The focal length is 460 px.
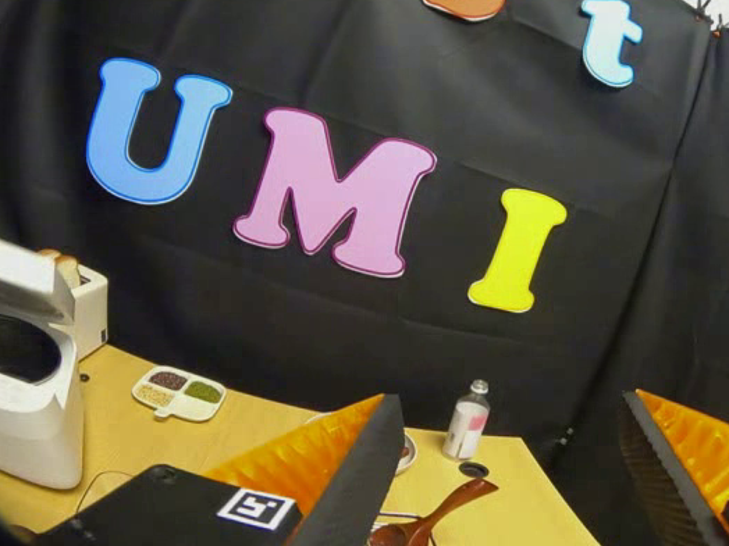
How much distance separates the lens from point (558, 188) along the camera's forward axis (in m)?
0.91

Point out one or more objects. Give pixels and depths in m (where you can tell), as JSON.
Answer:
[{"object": "small divided tray", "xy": [180, 395], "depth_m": 0.773}, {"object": "wooden spoon", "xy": [429, 523], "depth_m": 0.452}, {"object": "white rice cooker", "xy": [0, 385]}]

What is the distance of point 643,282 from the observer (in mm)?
939

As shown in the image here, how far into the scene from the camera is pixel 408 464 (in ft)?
2.36

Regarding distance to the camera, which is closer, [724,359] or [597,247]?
[724,359]

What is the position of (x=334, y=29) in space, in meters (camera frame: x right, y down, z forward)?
(-0.100, -0.565, 0.819)

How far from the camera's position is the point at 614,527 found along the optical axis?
81.5 cm

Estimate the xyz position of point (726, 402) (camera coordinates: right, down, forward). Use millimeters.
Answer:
(703, 355, 669)

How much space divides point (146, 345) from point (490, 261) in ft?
2.74

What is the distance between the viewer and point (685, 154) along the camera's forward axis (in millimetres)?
918

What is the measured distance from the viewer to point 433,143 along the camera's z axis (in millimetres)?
879

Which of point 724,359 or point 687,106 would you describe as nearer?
point 724,359

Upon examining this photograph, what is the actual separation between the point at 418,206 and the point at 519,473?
0.63 m

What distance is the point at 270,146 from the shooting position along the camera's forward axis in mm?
863

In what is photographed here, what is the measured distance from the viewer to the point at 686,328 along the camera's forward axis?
81.4 centimetres

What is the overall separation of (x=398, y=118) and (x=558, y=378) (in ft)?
2.58

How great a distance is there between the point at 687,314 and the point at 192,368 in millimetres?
1146
